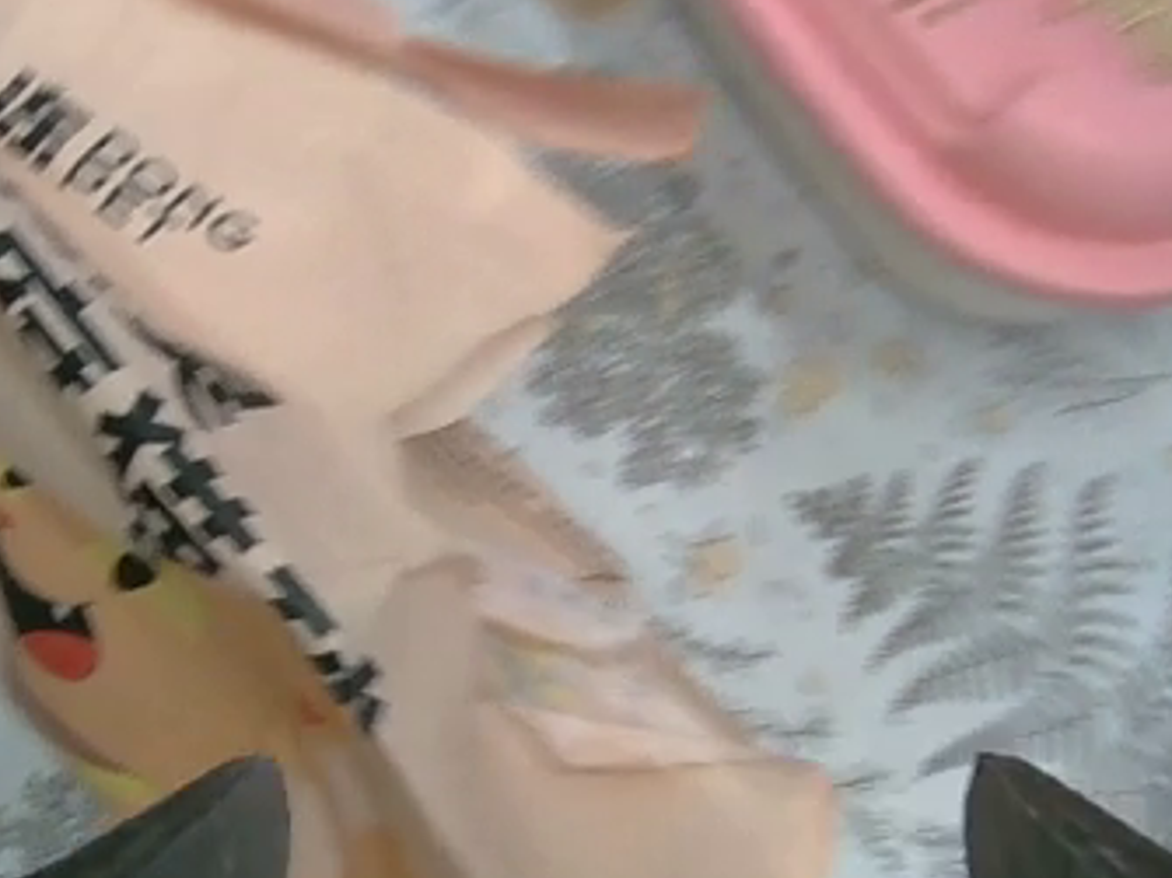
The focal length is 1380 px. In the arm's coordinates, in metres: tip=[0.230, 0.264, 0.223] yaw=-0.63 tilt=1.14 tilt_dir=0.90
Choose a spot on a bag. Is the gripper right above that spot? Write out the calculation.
Bag: at (540, 820)
Spot straight below the gripper: (597, 841)
Offset right in the picture ≈ -0.008 m
Offset up in the picture ≈ 0.003 m
Picture right, in the arm's axes = (cos(yaw), sin(yaw)) = (cos(-0.63), sin(-0.63)) = (0.808, -0.589)
Picture up, in the arm's axes = (-sin(yaw), cos(yaw)) = (0.589, 0.808)
Move = offset right · picture right + offset up · picture up = -0.008 · (0.808, -0.589) + 0.003 · (0.589, 0.808) = (-0.005, 0.007) m
Target = tip + move = (0.230, 0.264) + (-0.005, 0.007) = (0.225, 0.271) m
Length of the move = √((-0.005)² + 0.007²) = 0.009 m
Lined up (within 0.02 m)? 0.009 < 0.02, so yes
